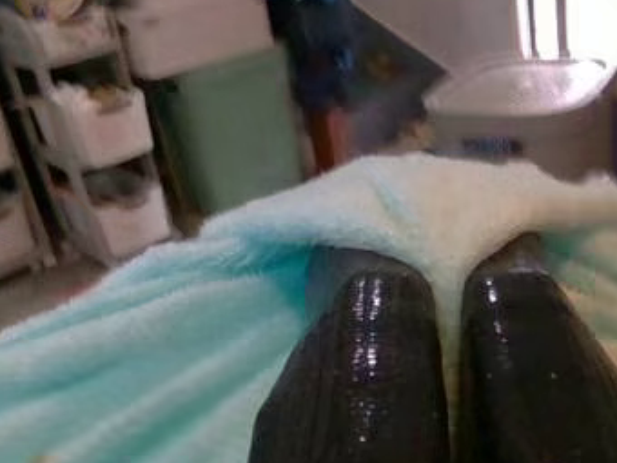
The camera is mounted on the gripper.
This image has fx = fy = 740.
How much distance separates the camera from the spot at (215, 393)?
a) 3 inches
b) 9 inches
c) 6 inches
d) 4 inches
d) 4 inches
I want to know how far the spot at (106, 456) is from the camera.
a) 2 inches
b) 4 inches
b) 4 inches
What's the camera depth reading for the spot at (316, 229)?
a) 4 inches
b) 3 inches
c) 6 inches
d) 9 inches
a) 4 inches
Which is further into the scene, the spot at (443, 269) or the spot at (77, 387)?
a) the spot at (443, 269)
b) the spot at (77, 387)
b) the spot at (77, 387)
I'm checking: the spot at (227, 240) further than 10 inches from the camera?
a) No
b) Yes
a) No
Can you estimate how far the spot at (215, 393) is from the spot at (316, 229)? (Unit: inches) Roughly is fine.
1 inch
